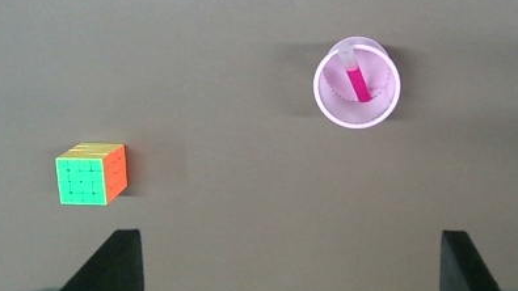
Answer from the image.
The pink cup is on the left or the right of the end effector?
Right
The pink marker is on the left or the right of the end effector?
Right
Still short of the pink marker after the jaws advance 51 cm straight ahead?
No
Vertically, in the gripper's view, how far is the pink marker from the jaws' center line?
Up by 5.0 cm
How far is the pink cup in front of your fingers, counting only the gripper's forward direction?
42.4 cm
